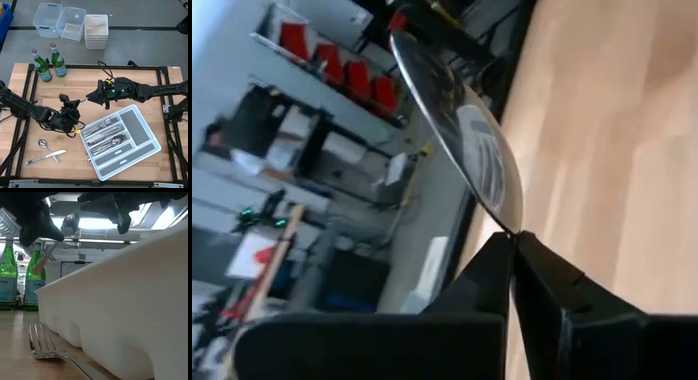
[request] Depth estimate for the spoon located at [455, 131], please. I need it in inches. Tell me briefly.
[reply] Looks like 4 inches.
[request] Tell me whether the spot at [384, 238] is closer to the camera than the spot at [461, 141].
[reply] No
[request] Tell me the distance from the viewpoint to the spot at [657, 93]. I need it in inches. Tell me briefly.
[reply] Looks like 12 inches.
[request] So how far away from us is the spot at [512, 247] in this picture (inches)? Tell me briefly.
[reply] About 4 inches from the camera.
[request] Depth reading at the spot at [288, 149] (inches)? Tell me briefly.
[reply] About 138 inches.
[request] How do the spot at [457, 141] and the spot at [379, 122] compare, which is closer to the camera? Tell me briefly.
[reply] The spot at [457, 141], by the look of it.
